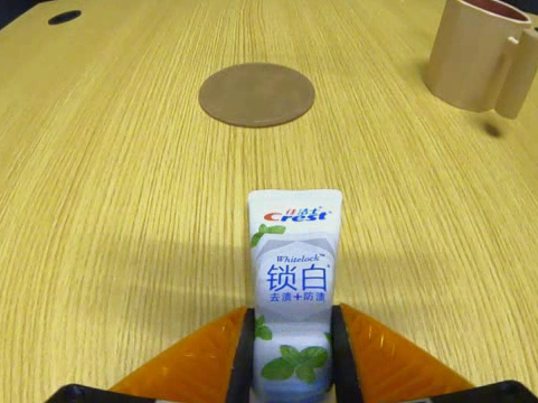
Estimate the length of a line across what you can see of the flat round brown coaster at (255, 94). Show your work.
Physical size ≈ 9.5 cm
Edges: (198, 95), (314, 95)
Apparent size = 314 - 198 = 116 px
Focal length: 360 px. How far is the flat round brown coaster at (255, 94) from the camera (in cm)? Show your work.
Distance from the camera = focal length * physical size / apparent size = 360 * 9.5 / 116 = 29.5 cm
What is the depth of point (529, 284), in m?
0.17
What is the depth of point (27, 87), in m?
0.29
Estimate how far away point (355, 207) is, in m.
0.21
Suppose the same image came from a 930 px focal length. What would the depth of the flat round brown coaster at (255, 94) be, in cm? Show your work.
Distance from the camera = focal length * physical size / apparent size = 930 * 9.5 / 116 = 76.2 cm
